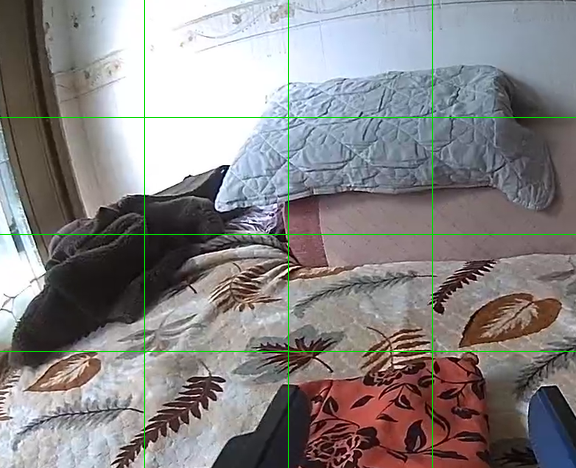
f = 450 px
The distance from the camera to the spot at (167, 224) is 985 mm.
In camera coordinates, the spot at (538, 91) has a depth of 923 mm.
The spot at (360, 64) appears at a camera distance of 1065 mm.
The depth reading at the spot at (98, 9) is 1271 mm.
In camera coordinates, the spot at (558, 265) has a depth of 691 mm.
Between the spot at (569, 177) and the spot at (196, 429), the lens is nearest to the spot at (196, 429).
